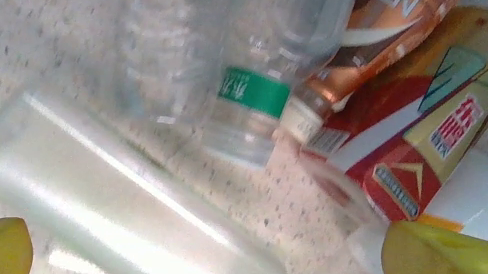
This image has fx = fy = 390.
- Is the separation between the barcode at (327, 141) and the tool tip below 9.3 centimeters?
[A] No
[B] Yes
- A
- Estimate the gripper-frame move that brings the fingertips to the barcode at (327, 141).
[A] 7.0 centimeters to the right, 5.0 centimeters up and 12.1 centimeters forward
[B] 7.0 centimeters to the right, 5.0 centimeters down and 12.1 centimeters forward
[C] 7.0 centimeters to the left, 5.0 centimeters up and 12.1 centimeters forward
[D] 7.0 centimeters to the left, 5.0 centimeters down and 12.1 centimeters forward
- B
